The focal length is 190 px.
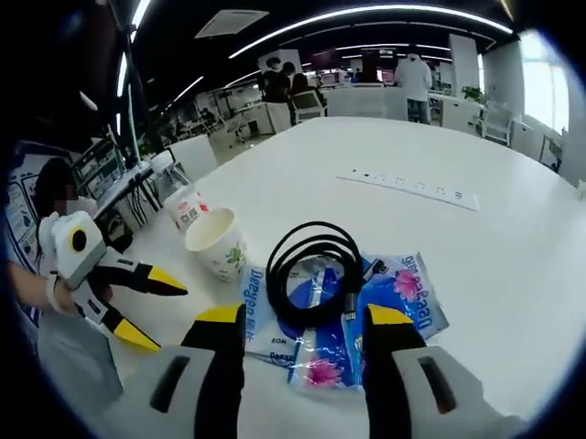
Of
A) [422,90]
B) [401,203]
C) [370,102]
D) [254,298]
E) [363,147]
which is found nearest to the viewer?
[254,298]

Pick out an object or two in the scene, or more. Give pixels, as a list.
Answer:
- table (513, 248)

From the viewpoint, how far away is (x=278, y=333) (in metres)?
0.171

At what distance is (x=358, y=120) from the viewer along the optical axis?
0.778 meters

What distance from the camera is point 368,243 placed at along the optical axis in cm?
24.7

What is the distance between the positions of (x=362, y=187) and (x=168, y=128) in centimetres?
533.8

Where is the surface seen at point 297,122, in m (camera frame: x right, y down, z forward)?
(-0.081, -1.574, 2.734)

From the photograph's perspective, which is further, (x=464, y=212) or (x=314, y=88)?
(x=314, y=88)

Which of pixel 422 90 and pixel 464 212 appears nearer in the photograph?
pixel 464 212

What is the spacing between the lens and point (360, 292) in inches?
6.47

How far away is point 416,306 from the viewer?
0.489 ft

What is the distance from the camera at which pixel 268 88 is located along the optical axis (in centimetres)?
244.5

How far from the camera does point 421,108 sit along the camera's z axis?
1892 mm

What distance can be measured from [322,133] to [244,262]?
61.4 centimetres

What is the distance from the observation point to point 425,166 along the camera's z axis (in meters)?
0.369

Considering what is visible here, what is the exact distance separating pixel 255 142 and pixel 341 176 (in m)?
3.666

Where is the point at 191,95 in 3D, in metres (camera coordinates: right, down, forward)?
(-2.796, -3.222, 3.502)

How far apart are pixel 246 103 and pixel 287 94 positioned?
230.4cm
